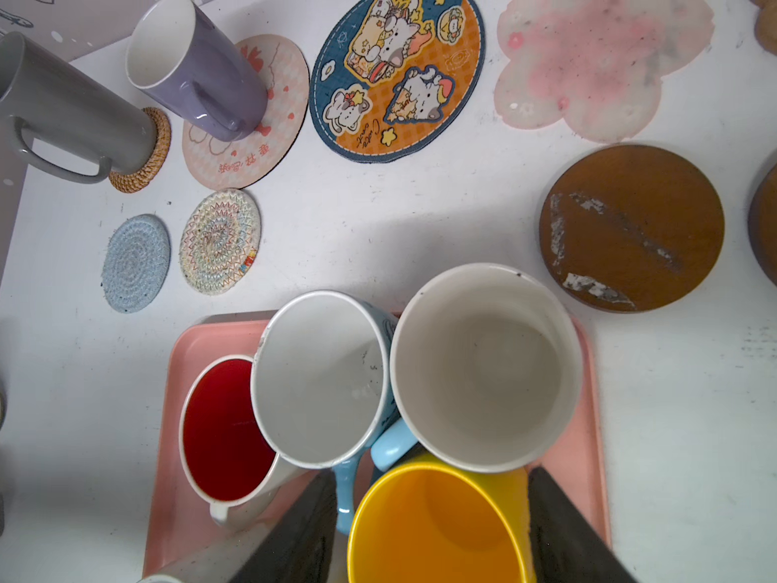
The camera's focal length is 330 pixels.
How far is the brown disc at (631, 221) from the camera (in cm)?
21.5
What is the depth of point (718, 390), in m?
0.20
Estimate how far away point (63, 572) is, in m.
0.34
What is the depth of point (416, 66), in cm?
31.0
